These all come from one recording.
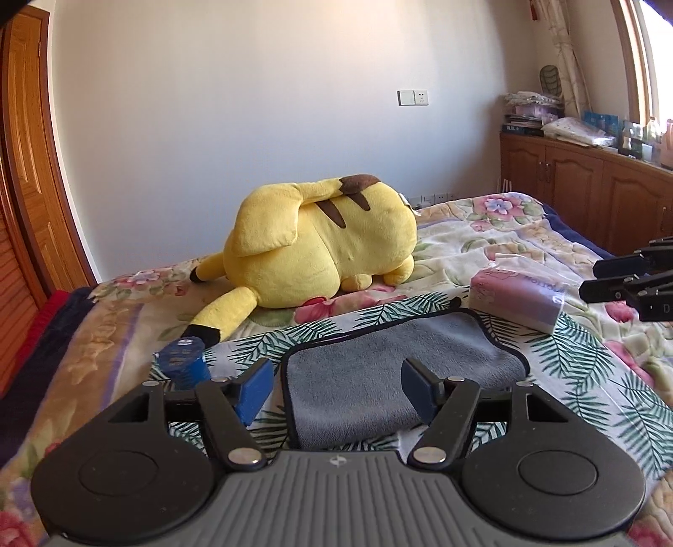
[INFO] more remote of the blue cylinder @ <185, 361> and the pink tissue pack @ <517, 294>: the pink tissue pack
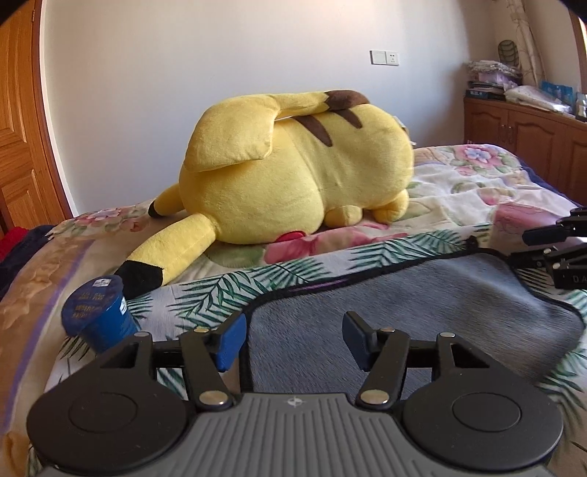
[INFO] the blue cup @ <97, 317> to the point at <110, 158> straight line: 1.402 m
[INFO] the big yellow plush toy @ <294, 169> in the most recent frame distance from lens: 0.360 m
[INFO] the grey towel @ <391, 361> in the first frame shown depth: 0.387 m
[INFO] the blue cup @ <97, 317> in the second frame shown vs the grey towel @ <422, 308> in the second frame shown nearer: the blue cup
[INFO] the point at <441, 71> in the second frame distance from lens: 1.174 m
